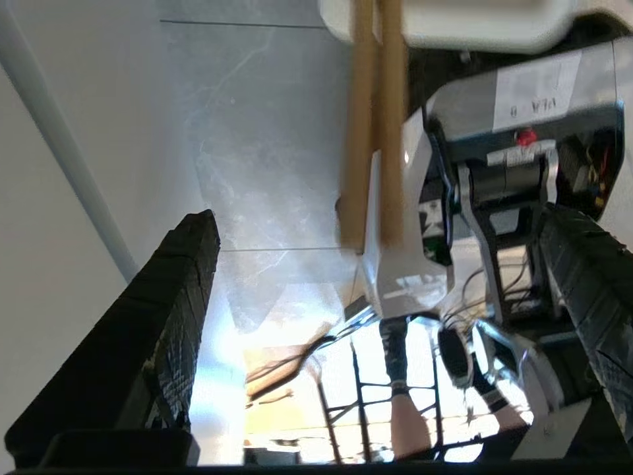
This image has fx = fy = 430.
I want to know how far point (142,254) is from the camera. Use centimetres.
approx. 52.1 centimetres
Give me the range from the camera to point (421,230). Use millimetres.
approx. 786 millimetres
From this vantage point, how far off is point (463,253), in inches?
approx. 33.2 inches
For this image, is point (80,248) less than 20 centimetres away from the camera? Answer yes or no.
no
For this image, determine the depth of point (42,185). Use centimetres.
approx. 31.8 centimetres
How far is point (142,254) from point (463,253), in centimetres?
approx. 59.7 centimetres
